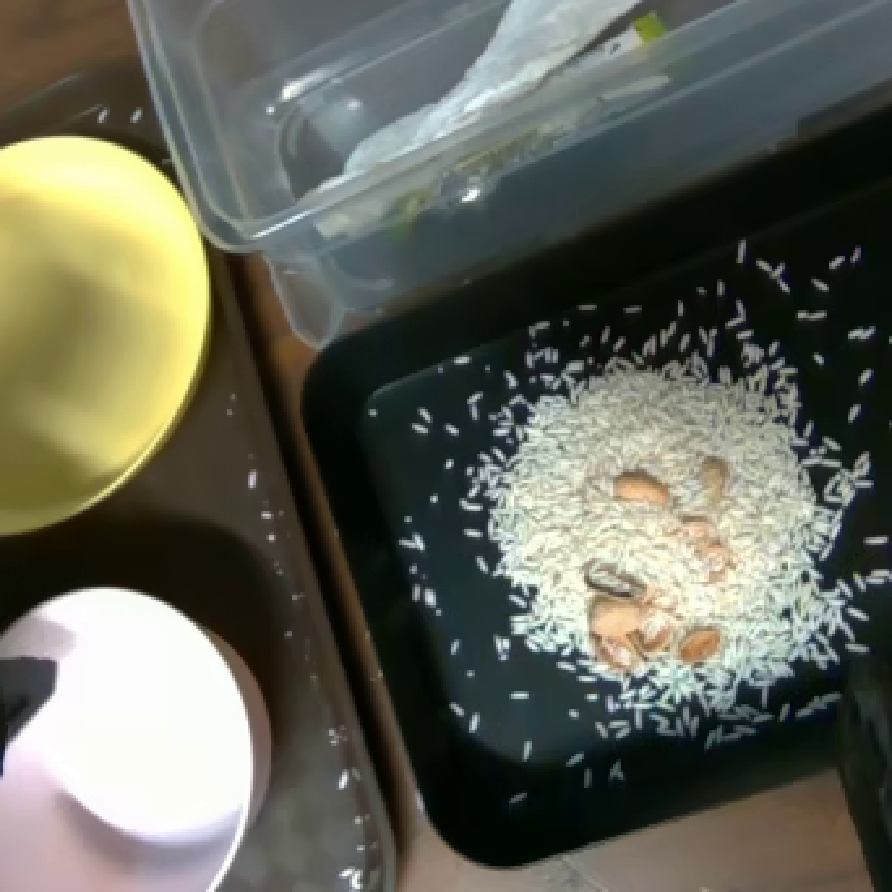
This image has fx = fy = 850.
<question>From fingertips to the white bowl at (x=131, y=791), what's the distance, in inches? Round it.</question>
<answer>11 inches</answer>
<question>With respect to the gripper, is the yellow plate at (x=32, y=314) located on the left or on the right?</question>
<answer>left</answer>
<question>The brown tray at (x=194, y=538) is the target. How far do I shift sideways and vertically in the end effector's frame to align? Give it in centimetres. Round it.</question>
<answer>9 centimetres left, then 12 centimetres down</answer>
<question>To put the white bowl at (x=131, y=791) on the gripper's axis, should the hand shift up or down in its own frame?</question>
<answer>down</answer>
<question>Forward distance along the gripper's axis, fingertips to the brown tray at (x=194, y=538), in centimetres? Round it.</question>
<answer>22 centimetres</answer>
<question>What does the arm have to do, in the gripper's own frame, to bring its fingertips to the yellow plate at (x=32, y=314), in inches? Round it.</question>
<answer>7 inches left, then 2 inches down, then 12 inches forward</answer>
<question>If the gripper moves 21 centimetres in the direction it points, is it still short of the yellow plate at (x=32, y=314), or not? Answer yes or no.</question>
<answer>yes</answer>
